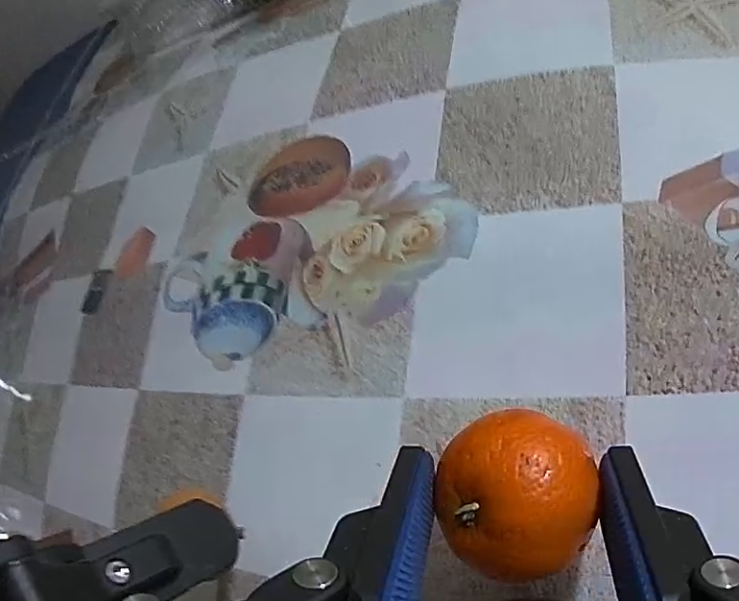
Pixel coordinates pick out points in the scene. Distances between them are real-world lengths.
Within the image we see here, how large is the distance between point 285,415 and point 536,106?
0.454 feet

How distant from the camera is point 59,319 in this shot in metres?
0.30

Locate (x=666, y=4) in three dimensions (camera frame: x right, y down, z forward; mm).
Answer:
(109, -119, 188)

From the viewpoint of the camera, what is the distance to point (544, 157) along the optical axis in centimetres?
18.7

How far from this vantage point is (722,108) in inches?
6.30

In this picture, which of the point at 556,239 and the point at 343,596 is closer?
the point at 343,596

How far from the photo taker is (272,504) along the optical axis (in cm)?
18.4

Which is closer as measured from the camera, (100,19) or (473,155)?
(473,155)

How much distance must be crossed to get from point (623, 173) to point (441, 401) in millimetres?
91

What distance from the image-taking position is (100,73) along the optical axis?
448 millimetres

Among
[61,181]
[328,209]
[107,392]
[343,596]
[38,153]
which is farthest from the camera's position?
[38,153]

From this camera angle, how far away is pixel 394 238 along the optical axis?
0.663 ft

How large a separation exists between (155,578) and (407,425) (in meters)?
0.09

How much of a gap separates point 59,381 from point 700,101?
0.32m

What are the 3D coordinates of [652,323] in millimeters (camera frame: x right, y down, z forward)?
(76, 6, 147)

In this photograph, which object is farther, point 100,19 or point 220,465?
point 100,19

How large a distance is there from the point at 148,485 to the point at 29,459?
113mm

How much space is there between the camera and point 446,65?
0.745ft

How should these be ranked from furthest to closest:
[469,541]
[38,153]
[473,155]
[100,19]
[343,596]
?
[100,19], [38,153], [473,155], [469,541], [343,596]

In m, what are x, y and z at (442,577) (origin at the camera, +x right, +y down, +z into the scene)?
(0.017, 0.075, 0.147)

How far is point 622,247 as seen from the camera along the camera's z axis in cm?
15.9

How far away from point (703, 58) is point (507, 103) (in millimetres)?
74

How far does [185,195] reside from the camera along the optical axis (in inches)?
11.11
